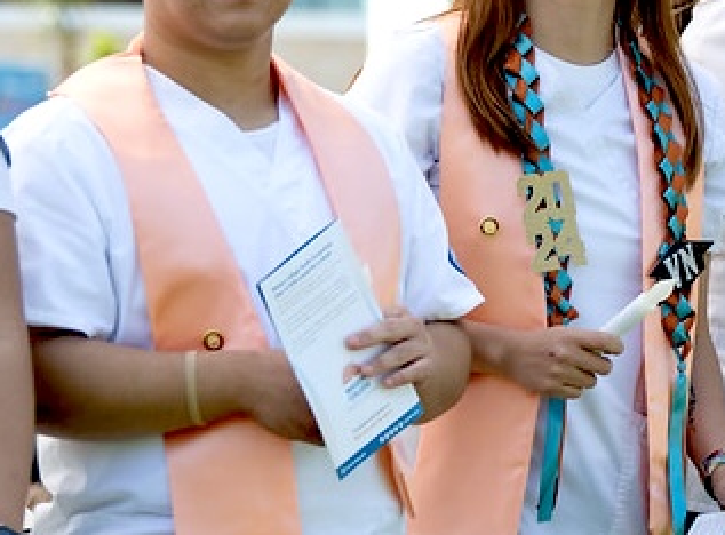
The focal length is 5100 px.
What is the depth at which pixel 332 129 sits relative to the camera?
6.68m

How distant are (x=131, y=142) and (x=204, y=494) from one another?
1.54 feet

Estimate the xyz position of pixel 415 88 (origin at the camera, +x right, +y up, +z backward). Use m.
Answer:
(0.08, 0.26, -7.39)

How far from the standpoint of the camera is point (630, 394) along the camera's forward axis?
7.37 m

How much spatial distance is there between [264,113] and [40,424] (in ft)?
1.96

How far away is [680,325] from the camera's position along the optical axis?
731 centimetres

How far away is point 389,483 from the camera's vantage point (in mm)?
6587

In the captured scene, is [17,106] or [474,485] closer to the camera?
[474,485]

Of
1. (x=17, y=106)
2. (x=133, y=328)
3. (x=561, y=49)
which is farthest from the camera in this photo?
(x=17, y=106)

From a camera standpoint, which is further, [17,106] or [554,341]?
[17,106]

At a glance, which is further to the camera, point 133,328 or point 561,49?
point 561,49

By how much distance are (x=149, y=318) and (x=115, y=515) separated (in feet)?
0.81

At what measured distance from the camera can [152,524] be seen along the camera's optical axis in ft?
20.4

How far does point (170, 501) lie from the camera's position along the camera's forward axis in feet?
20.5

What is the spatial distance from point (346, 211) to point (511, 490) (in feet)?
2.54

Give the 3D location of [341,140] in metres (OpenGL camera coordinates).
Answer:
(-0.03, 0.17, -6.67)

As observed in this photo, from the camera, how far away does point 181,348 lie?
6.29 m

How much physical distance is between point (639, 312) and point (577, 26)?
0.80 m

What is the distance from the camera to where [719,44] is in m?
7.93

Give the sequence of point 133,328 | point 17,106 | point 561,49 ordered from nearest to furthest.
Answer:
point 133,328, point 561,49, point 17,106

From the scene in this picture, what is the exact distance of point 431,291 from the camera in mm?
6750

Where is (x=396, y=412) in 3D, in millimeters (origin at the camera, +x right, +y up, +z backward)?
(42, -180, -6305)

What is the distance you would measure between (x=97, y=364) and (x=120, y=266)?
0.21 meters
